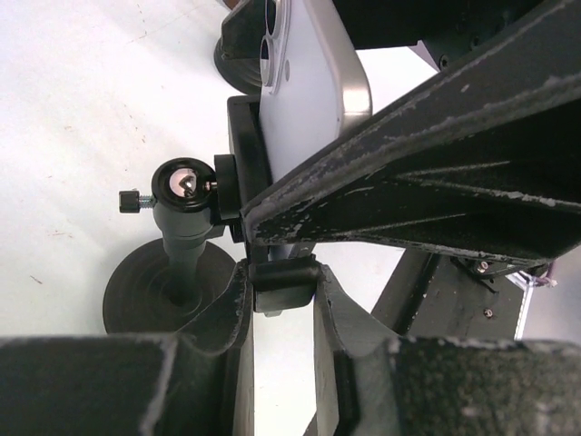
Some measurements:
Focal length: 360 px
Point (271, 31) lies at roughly 13.0 centimetres from the camera.
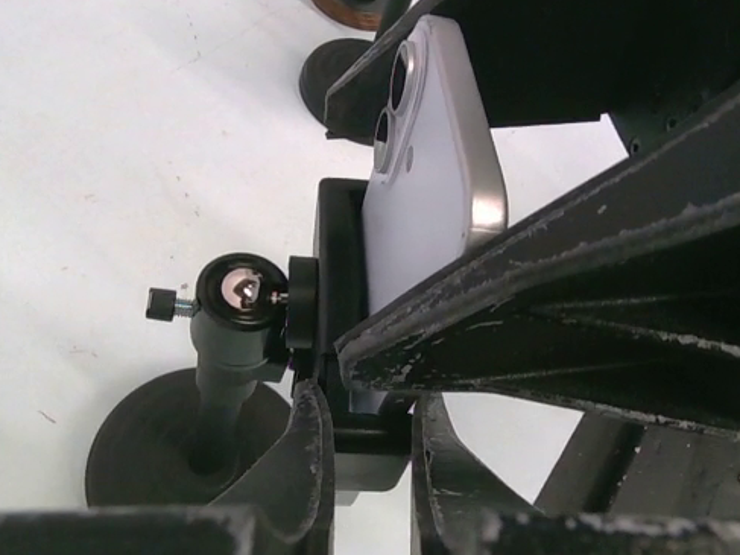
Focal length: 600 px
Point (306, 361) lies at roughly 17.5 centimetres from the camera.
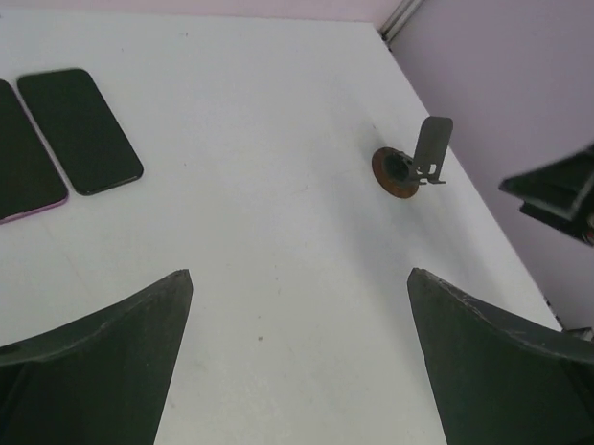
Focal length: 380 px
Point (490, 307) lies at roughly 10.0 centimetres from the camera.
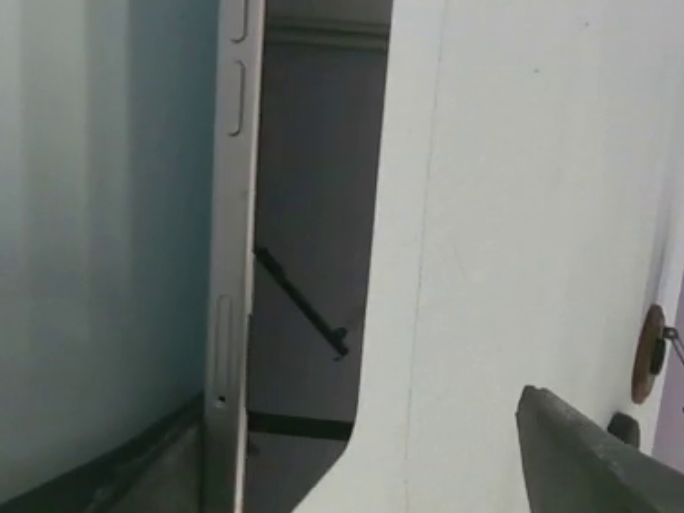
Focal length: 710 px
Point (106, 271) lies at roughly 12.7 centimetres from the camera.
